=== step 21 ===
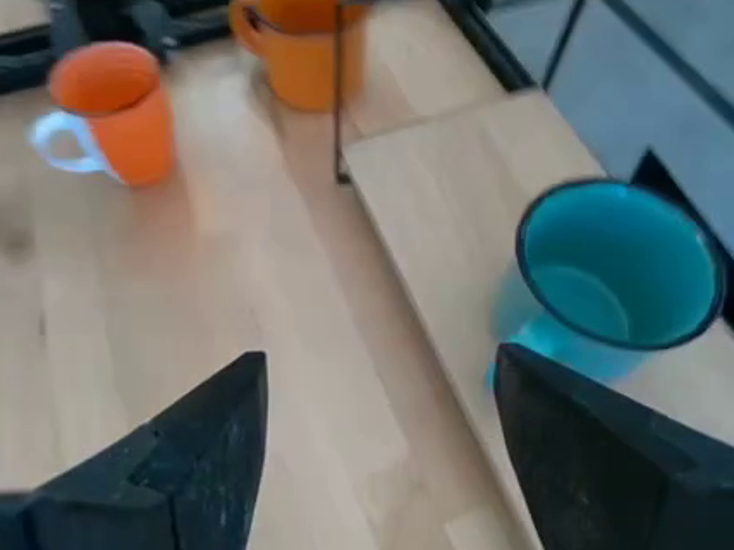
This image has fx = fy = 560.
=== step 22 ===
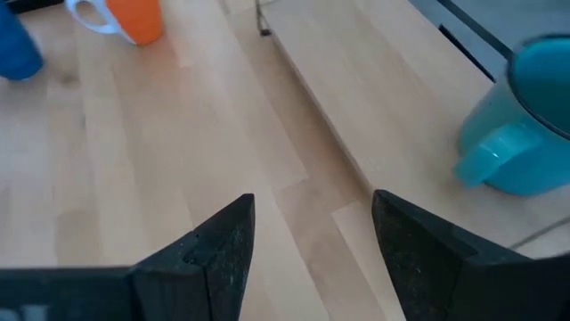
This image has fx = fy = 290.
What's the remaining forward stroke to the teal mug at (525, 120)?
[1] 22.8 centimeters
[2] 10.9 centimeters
[2] 10.9 centimeters
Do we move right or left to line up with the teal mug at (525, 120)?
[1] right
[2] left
[1] right
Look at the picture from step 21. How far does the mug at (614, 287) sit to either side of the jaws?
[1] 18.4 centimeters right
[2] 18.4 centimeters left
[1] 18.4 centimeters right
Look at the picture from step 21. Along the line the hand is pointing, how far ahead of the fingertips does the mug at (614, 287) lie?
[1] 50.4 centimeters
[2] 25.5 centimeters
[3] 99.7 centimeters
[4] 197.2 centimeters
[2] 25.5 centimeters
